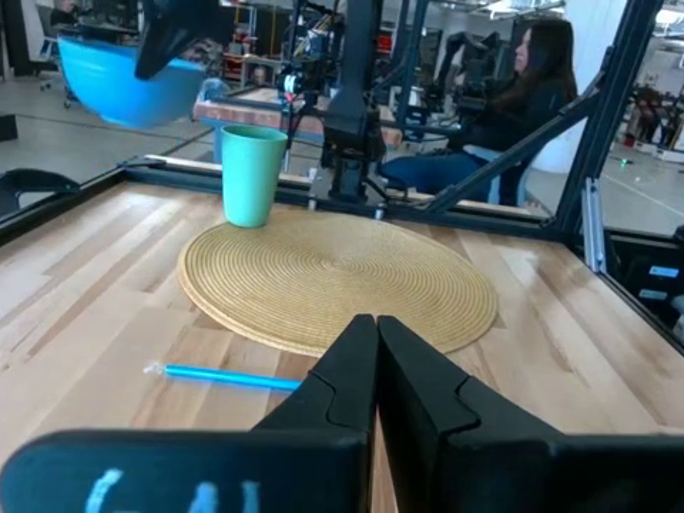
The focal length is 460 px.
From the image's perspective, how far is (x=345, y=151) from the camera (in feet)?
2.392

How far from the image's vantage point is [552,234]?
75.3 centimetres

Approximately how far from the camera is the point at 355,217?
2.477ft

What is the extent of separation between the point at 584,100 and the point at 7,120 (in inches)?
186.53

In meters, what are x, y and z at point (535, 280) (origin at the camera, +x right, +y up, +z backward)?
(0.257, -0.032, -0.614)

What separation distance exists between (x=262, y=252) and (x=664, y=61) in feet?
14.814

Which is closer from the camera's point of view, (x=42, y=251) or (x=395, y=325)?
(x=395, y=325)

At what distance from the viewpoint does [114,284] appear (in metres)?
0.459

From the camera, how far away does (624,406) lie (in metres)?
0.386

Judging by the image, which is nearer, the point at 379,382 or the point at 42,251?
the point at 379,382

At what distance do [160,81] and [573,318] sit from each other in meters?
0.513

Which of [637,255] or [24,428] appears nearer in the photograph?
[24,428]

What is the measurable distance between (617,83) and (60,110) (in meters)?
5.512

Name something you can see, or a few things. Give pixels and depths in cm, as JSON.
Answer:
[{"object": "thin blue stick-like utensil", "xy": [230, 378], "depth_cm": 35.2}, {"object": "blue bowl", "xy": [124, 79], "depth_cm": 45.1}]

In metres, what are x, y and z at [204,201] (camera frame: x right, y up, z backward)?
(-0.216, 0.086, -0.726)

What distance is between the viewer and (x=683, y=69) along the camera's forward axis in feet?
12.212

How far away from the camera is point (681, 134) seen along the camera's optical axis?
3.806 m

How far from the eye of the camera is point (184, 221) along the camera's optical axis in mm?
637
